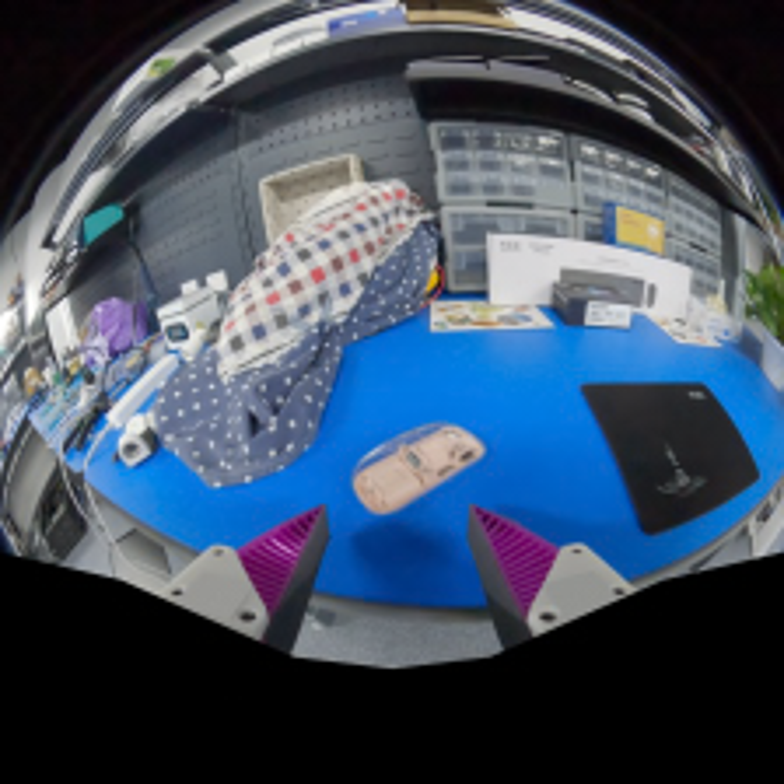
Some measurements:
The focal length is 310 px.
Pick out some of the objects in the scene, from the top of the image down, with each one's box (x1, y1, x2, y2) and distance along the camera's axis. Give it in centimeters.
clear plastic drawer cabinet: [430, 122, 574, 210]; 46.1 cm
beige woven basket: [259, 154, 364, 245]; 67.2 cm
clear plastic drawer cabinet: [441, 206, 574, 290]; 54.4 cm
polka dot cloth: [154, 220, 438, 486]; 30.3 cm
small black box: [553, 284, 634, 329]; 43.8 cm
beige computer mouse: [354, 427, 486, 514]; 23.6 cm

